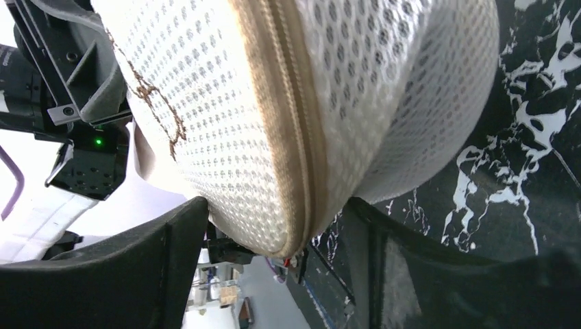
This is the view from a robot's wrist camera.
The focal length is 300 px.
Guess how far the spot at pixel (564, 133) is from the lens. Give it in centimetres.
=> 16.9 cm
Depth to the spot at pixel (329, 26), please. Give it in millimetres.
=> 71 mm
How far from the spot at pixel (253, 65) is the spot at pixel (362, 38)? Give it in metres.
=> 0.029 m
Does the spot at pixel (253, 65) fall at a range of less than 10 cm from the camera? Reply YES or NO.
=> YES
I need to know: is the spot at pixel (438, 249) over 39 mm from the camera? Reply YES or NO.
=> YES
